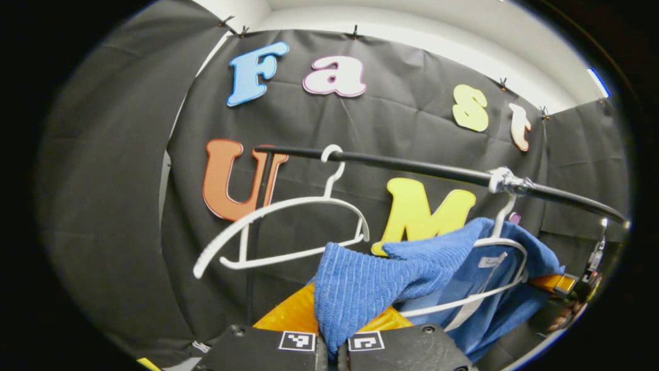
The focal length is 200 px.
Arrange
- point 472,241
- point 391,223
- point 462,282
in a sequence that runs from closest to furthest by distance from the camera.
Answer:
point 472,241 → point 462,282 → point 391,223

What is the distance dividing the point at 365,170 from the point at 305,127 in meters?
0.23

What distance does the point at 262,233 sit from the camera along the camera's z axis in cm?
56.7

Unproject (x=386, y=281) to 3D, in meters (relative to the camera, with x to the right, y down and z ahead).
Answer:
(0.031, 0.058, 0.093)

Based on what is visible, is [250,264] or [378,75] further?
[378,75]

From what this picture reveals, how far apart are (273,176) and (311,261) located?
311 mm

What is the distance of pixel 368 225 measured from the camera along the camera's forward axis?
0.56m

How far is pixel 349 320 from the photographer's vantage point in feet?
0.23

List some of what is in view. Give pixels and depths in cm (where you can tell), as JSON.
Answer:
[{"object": "blue ribbed garment", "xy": [372, 279], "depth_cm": 9.4}, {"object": "empty white hanger", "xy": [285, 229]}, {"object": "metal clamp", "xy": [506, 181]}, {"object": "black rail", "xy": [410, 167], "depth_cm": 22.1}]

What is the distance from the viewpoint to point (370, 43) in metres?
0.62

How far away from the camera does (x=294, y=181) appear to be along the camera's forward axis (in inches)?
22.71

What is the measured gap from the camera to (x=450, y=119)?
587 mm

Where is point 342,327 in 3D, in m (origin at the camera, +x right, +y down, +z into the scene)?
(0.005, 0.071, 0.067)

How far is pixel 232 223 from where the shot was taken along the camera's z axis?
56.9 centimetres

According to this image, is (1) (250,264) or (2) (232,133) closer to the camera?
(1) (250,264)

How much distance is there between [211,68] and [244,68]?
0.17 meters

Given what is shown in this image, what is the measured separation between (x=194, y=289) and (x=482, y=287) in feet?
3.04

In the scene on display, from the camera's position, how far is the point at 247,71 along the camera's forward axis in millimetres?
590
